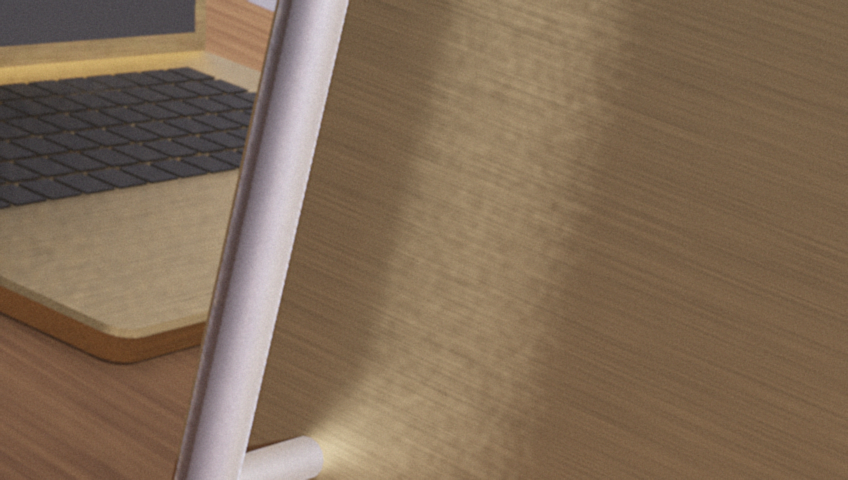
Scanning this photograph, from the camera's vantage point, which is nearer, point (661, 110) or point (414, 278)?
point (661, 110)

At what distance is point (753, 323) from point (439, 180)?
64 mm

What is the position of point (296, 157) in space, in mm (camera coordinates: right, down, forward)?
(-21, -14, 370)

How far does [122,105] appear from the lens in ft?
3.050

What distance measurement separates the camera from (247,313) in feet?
1.237

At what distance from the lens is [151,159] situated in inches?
33.82

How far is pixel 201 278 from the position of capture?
73.9 cm

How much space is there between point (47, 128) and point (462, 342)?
50.0 centimetres

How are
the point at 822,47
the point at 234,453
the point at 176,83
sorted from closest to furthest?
1. the point at 822,47
2. the point at 234,453
3. the point at 176,83

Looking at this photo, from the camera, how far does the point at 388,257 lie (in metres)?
0.401

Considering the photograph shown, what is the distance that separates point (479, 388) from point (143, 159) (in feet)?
1.577

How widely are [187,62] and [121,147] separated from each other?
0.176m

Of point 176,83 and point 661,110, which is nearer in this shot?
point 661,110

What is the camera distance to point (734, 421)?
36.7cm

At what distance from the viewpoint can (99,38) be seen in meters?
0.998

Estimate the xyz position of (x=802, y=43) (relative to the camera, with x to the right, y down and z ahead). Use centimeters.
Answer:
(6.0, -3.1, 35.3)

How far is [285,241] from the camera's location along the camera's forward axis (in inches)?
14.78

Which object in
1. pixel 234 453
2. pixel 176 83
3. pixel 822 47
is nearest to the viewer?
pixel 822 47

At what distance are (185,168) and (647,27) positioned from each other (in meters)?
0.507

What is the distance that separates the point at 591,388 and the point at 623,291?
0.018m

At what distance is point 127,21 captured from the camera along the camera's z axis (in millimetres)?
1014

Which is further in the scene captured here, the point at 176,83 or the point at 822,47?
the point at 176,83

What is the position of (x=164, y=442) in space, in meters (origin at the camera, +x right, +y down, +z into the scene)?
(-0.073, 0.057, 0.630)
